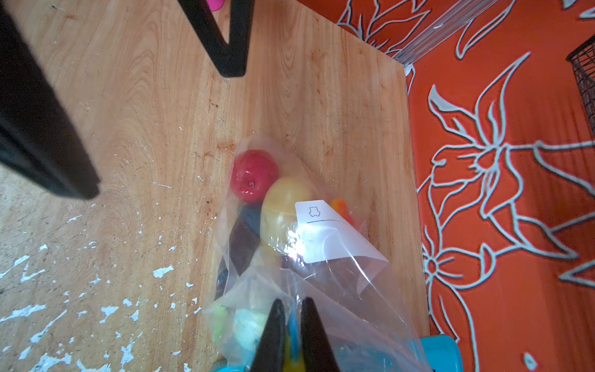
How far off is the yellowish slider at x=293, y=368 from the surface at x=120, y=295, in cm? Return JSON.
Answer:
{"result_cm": 24.6}
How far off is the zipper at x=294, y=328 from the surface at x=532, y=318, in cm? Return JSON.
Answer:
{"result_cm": 47.5}
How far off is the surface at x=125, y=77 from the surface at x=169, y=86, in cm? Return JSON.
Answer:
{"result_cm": 4.8}
